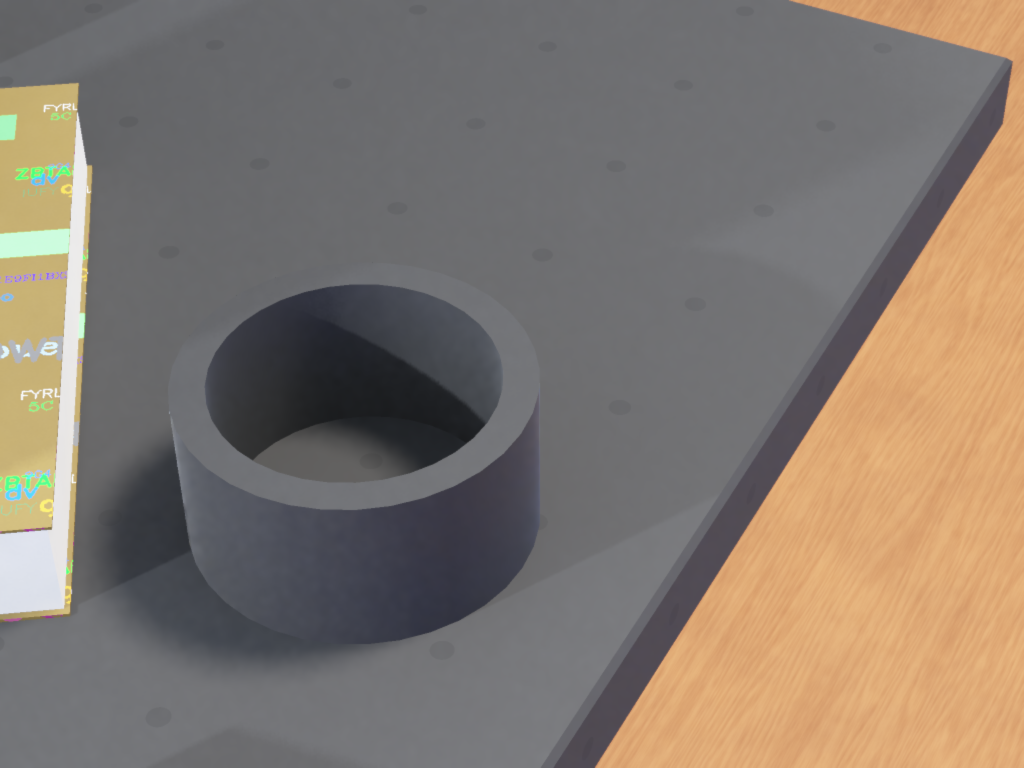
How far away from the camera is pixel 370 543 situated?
1.799 ft

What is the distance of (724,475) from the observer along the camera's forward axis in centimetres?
61.6

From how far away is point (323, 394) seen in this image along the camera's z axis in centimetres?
62.7

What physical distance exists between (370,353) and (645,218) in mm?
123

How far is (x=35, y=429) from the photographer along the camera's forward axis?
1.919ft

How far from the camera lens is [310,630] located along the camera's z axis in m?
0.57

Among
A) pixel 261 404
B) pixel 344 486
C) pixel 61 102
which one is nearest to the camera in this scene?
pixel 344 486

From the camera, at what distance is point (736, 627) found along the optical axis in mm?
1602

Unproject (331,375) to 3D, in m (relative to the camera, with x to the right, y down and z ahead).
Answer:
(-0.050, -0.002, 0.623)

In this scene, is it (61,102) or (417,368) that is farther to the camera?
(61,102)

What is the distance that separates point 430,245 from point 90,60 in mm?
157

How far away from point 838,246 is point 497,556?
17.7 cm

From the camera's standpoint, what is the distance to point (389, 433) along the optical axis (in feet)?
2.07

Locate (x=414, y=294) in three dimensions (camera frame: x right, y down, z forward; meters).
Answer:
(-0.026, -0.024, 0.602)

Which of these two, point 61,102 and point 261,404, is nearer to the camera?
point 261,404

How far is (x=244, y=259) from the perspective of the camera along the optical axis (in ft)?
2.26

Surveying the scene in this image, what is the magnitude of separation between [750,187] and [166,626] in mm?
246

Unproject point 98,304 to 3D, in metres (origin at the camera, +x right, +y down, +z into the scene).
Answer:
(-0.123, -0.024, 0.674)

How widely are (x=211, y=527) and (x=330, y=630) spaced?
4.0 centimetres

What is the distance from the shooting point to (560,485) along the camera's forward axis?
61.4 cm

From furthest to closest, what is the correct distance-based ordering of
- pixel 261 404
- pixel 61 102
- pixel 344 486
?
pixel 61 102, pixel 261 404, pixel 344 486

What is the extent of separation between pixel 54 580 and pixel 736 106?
293 millimetres

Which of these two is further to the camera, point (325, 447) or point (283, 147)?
point (283, 147)
